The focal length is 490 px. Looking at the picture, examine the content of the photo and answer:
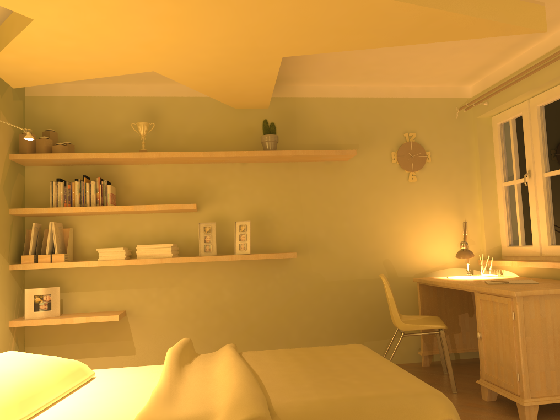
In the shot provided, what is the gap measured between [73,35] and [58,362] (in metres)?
1.64

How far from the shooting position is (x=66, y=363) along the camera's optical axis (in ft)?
7.72

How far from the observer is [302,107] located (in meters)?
4.19

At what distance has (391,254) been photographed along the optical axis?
4192 millimetres

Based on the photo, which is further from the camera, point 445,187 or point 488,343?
point 445,187

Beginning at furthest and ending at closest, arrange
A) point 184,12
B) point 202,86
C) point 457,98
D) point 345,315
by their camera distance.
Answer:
point 457,98
point 345,315
point 202,86
point 184,12

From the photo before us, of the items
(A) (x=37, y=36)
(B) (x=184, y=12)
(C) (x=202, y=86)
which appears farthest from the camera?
(C) (x=202, y=86)

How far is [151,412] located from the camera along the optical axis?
1780mm

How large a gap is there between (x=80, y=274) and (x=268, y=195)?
1620mm

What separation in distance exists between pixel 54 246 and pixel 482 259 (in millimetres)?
3395

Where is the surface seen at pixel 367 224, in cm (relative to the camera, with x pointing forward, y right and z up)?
(419, 75, -12)

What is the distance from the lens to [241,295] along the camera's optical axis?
399 cm

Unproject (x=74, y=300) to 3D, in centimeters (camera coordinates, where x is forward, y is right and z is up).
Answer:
(381, -160, -70)

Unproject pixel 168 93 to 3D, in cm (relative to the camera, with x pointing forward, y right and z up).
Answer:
(405, -92, 97)

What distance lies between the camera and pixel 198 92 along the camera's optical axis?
13.4 ft

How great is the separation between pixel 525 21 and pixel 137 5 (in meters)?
2.04

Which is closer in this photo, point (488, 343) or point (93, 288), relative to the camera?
point (488, 343)

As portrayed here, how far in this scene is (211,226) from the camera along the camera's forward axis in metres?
3.86

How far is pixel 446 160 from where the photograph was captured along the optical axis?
4337 millimetres

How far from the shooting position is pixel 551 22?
3.17m

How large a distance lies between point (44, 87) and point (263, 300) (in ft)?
8.08

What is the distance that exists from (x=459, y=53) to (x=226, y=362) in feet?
9.15

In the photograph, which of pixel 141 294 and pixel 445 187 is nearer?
pixel 141 294
